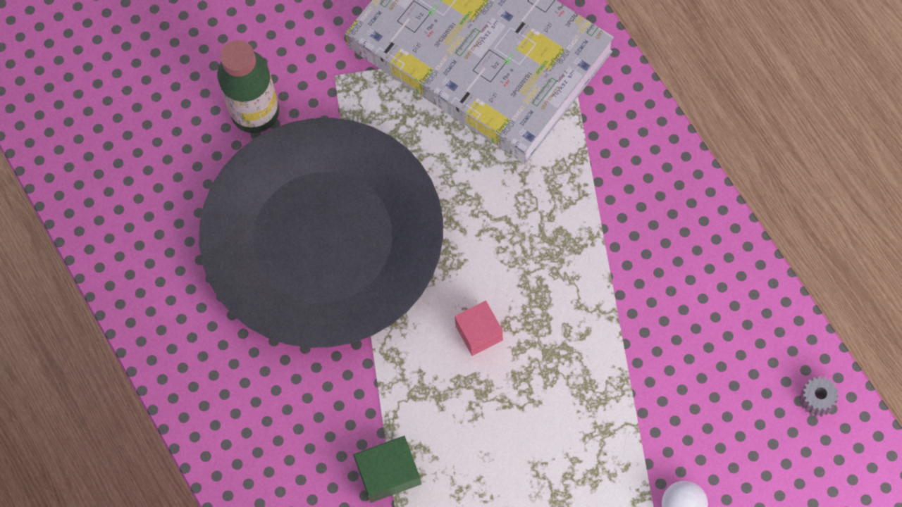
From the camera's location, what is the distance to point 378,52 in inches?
73.11

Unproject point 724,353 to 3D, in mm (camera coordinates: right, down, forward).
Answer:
(248, 90, 1782)

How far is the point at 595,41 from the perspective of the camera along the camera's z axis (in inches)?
72.97

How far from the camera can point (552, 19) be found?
1862 mm

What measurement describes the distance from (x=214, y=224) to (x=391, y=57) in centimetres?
22.9

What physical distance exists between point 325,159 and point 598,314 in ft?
0.967

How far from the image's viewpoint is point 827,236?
2.554 meters

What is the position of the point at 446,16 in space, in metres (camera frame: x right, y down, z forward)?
(-0.004, -0.225, 1.867)

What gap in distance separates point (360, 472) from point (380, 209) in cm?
25.7

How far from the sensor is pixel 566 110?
1864 millimetres

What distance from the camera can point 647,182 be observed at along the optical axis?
1840 mm

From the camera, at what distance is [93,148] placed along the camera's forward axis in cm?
187.0

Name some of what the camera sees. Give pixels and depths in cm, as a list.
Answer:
- gear (822, 390): 175.3 cm
- block (387, 469): 172.5 cm

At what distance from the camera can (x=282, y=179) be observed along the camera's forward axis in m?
1.845

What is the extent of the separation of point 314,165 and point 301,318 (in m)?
0.153
